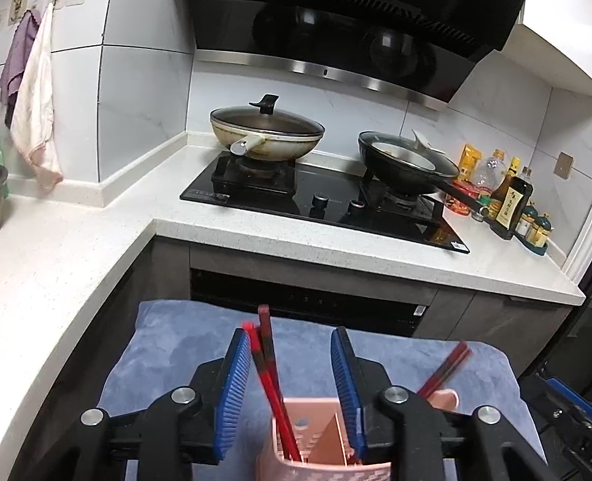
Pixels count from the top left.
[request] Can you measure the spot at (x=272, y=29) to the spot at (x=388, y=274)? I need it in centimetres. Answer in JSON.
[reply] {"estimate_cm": 77.9}
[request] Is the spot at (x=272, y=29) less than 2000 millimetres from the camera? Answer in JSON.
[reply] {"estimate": true}
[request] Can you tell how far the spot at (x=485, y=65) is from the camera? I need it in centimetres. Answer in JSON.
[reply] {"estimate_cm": 90.7}
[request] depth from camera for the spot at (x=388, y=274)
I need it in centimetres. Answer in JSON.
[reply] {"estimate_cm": 66.4}
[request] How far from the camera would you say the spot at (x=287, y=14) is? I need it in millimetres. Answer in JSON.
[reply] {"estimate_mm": 747}
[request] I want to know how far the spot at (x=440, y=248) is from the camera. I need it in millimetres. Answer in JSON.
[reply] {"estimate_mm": 743}
